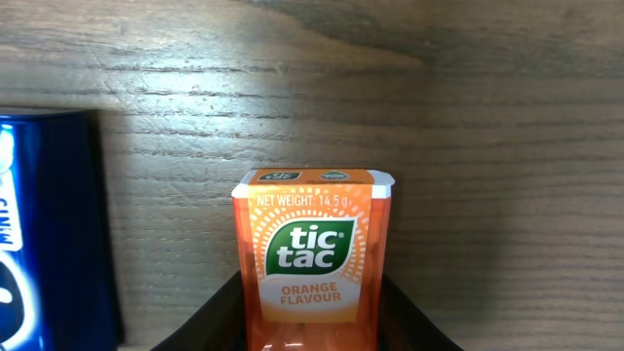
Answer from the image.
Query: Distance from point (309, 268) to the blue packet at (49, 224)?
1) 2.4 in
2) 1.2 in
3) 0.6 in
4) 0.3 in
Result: 1) 2.4 in
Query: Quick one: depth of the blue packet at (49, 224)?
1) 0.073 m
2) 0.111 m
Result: 1) 0.073 m
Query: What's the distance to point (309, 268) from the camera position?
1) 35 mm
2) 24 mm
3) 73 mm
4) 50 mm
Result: 3) 73 mm
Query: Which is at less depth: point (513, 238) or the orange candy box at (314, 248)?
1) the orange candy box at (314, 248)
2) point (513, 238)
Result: 1) the orange candy box at (314, 248)
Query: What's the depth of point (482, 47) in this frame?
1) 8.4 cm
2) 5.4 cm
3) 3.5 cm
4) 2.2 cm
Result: 1) 8.4 cm
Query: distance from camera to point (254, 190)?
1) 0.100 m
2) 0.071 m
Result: 2) 0.071 m
